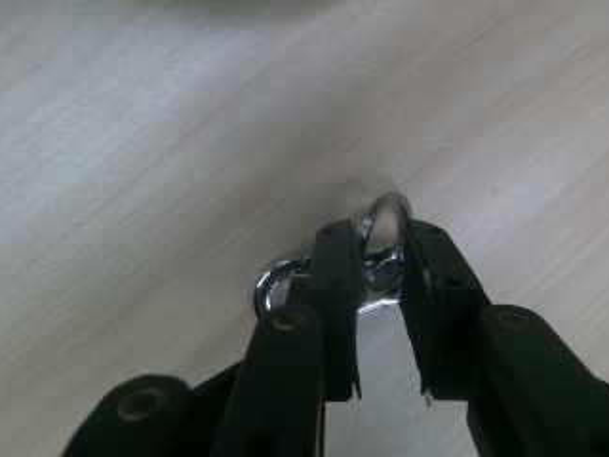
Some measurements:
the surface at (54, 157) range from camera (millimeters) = 103
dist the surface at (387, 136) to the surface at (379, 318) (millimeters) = 55
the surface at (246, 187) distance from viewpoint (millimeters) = 112
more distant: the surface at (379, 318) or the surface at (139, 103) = surface at (379, 318)
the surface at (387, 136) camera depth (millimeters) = 116
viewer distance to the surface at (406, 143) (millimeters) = 117
